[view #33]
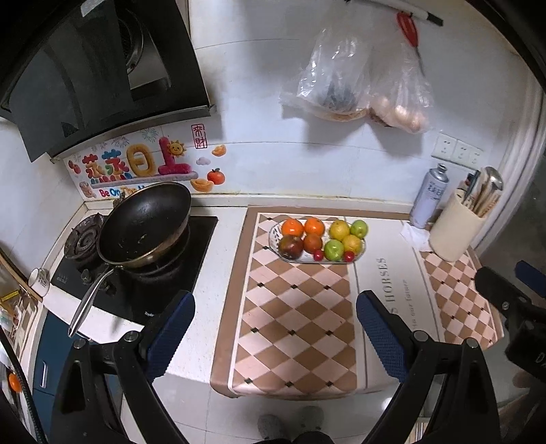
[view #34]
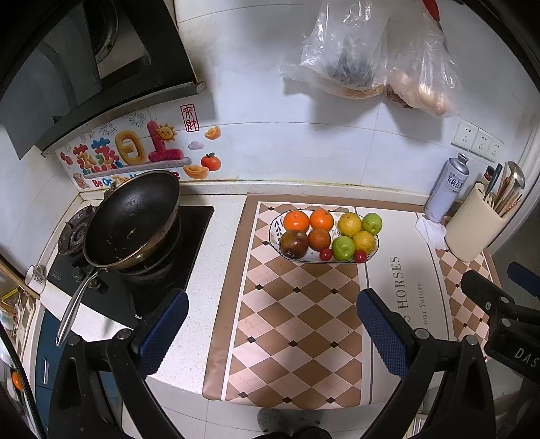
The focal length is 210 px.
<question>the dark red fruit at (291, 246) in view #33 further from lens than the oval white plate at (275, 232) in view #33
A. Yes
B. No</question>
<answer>B</answer>
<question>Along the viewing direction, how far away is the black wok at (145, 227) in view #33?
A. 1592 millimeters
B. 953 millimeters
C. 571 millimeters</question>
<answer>C</answer>
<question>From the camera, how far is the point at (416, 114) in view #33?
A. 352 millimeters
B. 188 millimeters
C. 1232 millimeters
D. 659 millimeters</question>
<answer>A</answer>
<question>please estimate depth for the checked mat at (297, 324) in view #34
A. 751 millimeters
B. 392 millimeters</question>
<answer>B</answer>
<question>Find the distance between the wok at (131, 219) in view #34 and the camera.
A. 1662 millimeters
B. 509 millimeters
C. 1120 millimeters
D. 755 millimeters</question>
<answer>B</answer>
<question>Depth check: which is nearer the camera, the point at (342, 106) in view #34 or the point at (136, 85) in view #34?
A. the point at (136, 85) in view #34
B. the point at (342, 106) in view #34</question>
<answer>A</answer>
